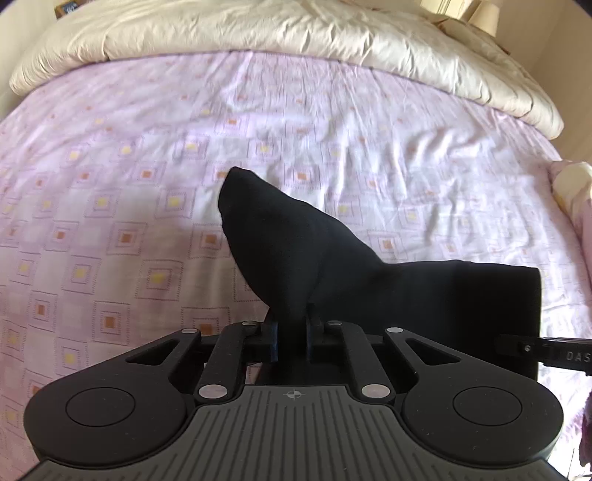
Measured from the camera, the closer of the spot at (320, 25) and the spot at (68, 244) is the spot at (68, 244).
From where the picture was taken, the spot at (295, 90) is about 40 cm away.
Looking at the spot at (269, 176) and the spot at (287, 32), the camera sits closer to the spot at (269, 176).
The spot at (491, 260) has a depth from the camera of 29 cm.
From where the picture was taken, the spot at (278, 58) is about 47 cm away.
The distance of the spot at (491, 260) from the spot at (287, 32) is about 54 cm.
